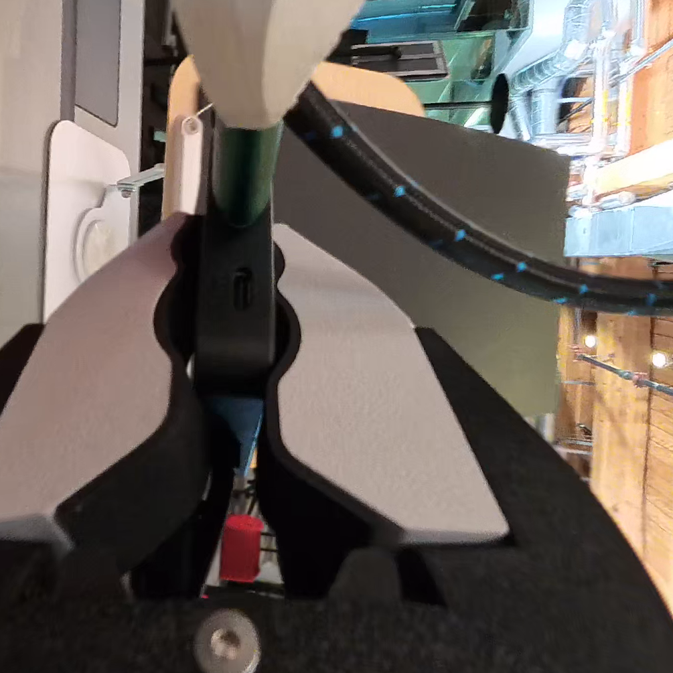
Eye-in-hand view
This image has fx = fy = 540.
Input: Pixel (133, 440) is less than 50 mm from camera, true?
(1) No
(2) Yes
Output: (1)
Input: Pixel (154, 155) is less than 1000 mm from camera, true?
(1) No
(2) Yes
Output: (1)
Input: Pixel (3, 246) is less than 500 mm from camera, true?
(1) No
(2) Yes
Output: (2)
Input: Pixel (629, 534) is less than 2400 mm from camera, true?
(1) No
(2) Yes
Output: (1)
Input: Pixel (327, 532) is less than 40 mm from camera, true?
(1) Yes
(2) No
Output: (2)
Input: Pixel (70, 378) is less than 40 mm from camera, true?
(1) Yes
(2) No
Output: (2)
